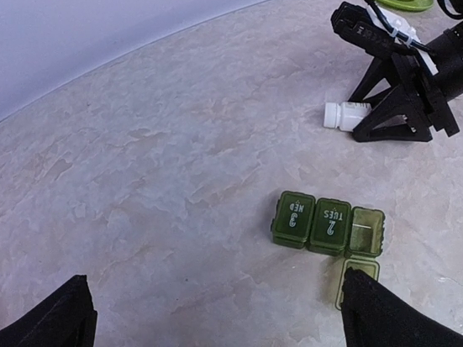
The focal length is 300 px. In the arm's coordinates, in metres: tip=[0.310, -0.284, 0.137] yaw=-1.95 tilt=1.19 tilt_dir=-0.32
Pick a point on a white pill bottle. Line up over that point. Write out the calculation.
White pill bottle: pixel (344, 115)
Spot straight below the gripper: (244, 329)
Offset right in the picture ≈ 0.118 m
Offset up in the picture ≈ 0.180 m
Picture right, in the arm's axes = (cos(yaw), sin(yaw)) = (cos(-1.95), sin(-1.95)) = (-0.370, -0.929)
Picture up, in the arm's axes = (-sin(yaw), cos(yaw)) = (0.929, -0.370)
Move = offset right × picture right + offset up × picture up = 0.118 × (-0.370, -0.929) + 0.180 × (0.929, -0.370) = (0.124, -0.176) m
New position = tip + move = (0.310, -0.284) + (0.124, -0.176) = (0.434, -0.460) m
Length of the move = √(0.124² + (-0.176)²) = 0.215 m
Lined up before the move (within 0.02 m)? 0.215 ≥ 0.02, so no
